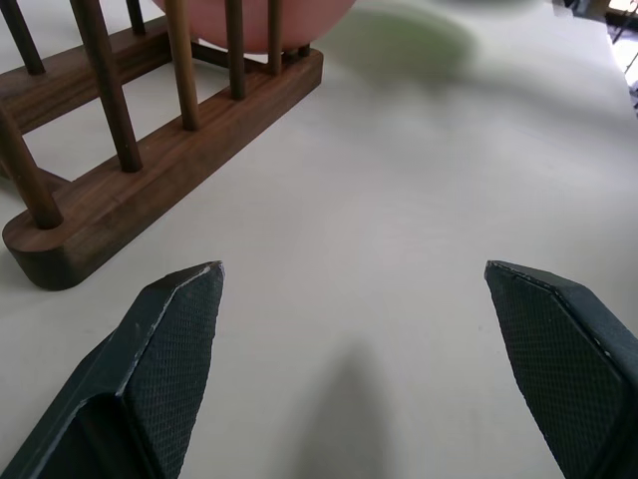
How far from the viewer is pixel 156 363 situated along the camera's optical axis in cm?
6.5

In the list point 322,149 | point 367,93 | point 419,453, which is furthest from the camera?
point 367,93

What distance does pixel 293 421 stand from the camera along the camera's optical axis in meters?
0.114

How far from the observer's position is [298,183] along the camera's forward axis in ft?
0.632

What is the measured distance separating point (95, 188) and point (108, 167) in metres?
0.013

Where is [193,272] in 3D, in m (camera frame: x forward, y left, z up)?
(0.088, 0.028, -0.007)

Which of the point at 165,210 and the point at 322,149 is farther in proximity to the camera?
the point at 322,149

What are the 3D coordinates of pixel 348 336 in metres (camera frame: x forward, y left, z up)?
(0.136, -0.010, -0.033)

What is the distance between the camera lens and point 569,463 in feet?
0.224

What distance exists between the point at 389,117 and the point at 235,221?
127 millimetres

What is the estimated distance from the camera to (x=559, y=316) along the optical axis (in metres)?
0.071

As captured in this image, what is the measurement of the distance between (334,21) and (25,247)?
0.195 metres

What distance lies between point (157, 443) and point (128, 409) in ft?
0.033

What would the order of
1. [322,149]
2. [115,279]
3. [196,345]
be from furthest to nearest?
[322,149] > [115,279] > [196,345]

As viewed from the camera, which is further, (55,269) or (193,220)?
(193,220)

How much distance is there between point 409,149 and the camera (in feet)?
0.725

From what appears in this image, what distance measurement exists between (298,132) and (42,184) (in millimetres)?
133

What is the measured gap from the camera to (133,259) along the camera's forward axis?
0.493 ft

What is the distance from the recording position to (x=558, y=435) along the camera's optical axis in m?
0.071

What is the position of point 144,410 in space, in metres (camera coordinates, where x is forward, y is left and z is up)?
(0.060, 0.027, -0.026)

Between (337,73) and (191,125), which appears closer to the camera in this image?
(191,125)

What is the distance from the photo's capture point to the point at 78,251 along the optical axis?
13.4 cm

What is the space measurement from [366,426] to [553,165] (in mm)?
193
